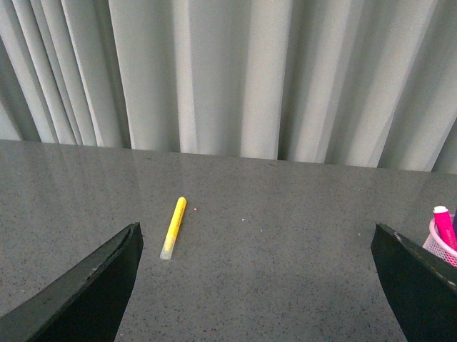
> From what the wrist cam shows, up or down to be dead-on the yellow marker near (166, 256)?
Down.
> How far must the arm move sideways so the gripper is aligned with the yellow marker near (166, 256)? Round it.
Left 10 cm.
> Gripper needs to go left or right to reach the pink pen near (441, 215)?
Right.
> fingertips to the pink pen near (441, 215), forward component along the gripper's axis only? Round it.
Approximately 19 cm.
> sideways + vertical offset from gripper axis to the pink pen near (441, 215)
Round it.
Right 25 cm and down 14 cm.
